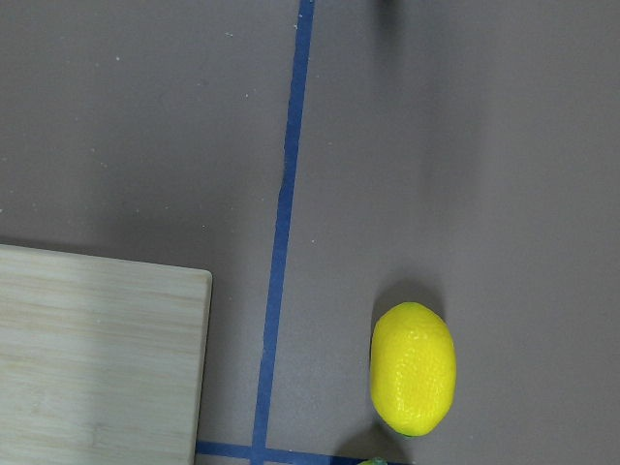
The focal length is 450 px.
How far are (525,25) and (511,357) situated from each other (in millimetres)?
225

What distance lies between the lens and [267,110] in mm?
304

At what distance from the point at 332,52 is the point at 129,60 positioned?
0.138 meters

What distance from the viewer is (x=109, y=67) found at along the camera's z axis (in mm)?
304

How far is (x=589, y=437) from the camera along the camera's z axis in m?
0.314

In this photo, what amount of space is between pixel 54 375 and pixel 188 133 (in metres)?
0.190

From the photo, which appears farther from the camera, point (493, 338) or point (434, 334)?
point (493, 338)

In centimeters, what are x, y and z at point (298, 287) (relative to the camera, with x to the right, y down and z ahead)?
(-0.9, 3.9, 31.2)

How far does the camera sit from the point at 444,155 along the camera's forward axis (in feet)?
0.996

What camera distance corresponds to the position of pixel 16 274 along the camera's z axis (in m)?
0.303

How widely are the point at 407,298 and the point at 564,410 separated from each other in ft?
0.447

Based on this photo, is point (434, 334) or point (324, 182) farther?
point (324, 182)

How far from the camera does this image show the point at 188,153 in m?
0.308

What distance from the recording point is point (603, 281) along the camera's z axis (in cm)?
30.7

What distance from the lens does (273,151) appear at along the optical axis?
306 mm

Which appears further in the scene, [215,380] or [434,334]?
[215,380]

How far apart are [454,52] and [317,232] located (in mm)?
151

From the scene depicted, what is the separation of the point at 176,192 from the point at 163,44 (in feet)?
0.328

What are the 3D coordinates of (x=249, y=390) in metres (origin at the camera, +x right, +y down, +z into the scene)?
(-0.044, 0.114, 0.318)

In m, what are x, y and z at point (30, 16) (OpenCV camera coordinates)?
(-0.191, -0.145, 0.302)

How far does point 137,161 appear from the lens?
0.309 metres
